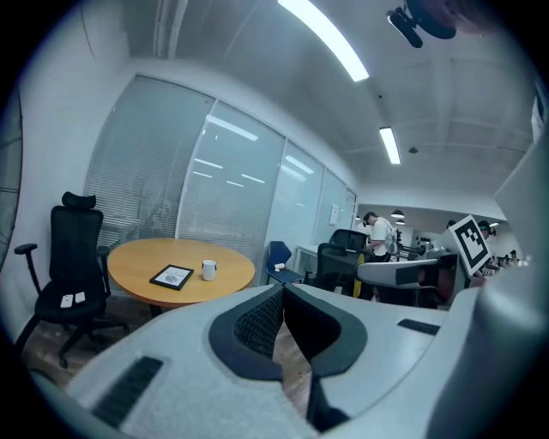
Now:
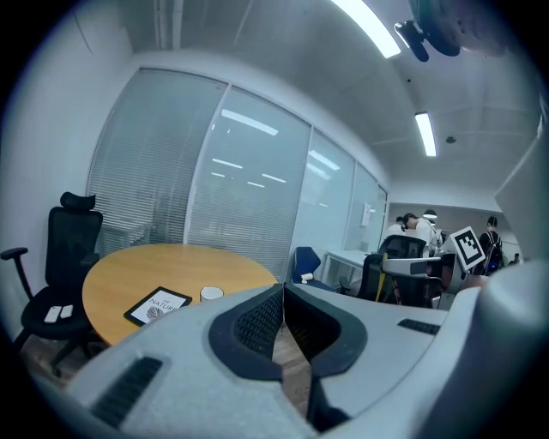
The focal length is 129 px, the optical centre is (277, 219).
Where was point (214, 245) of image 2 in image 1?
[201, 238]
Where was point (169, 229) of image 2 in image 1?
[162, 226]
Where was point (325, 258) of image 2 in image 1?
[296, 251]
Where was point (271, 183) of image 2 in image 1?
[250, 183]
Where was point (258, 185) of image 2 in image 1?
[238, 185]
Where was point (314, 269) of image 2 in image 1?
[286, 260]
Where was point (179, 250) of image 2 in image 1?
[173, 241]
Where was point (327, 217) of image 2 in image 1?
[297, 215]
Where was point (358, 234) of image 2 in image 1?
[326, 231]
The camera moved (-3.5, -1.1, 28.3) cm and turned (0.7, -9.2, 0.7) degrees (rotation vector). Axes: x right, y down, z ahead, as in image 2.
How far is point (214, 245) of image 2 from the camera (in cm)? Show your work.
In image 1: (201, 238)
Lens distortion: too large to triangulate
Estimated depth ≈ 108.8 cm
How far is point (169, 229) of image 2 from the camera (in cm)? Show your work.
In image 1: (162, 226)
Lens distortion: too large to triangulate
Estimated depth ≈ 89.9 cm
